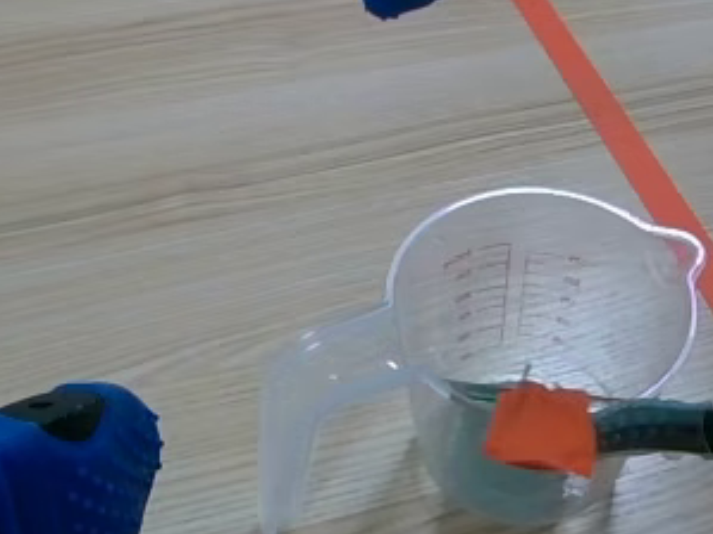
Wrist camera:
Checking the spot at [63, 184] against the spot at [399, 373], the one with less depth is the spot at [399, 373].
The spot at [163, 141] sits 46.6 centimetres from the camera.
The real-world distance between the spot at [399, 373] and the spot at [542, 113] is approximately 23.7 centimetres.
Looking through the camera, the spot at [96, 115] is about 47.9 centimetres away.
